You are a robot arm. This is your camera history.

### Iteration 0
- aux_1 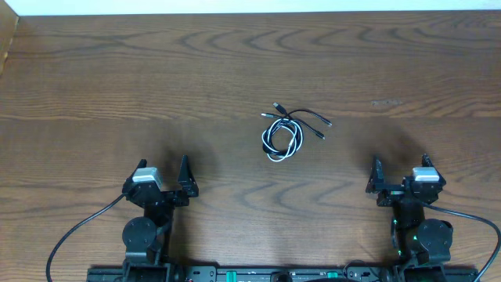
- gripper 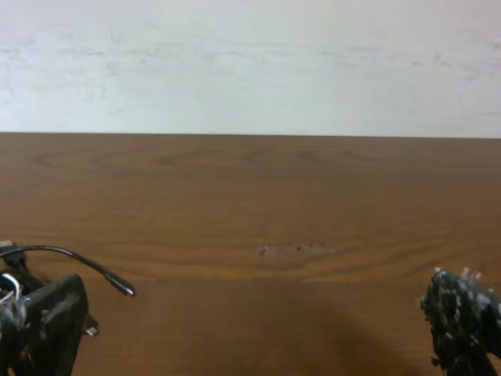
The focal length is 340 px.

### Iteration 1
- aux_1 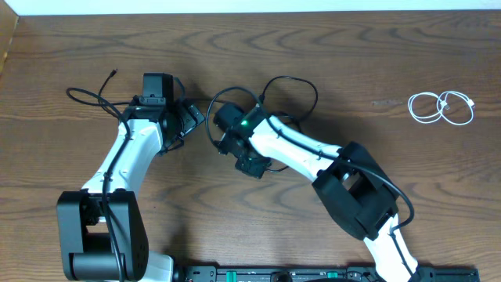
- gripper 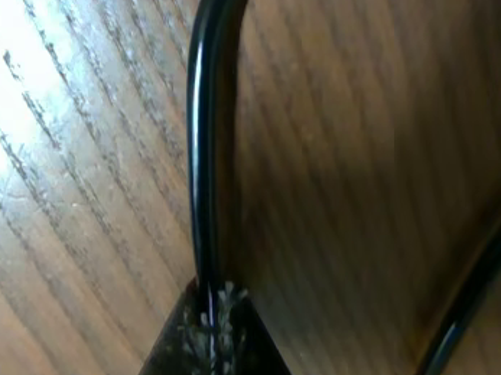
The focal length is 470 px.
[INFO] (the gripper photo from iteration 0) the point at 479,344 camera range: 7 centimetres.
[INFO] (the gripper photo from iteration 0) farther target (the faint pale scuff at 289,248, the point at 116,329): The faint pale scuff at 289,248.
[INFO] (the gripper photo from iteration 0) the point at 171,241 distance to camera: 37 centimetres.
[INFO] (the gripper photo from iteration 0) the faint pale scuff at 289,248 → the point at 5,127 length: 57 centimetres.
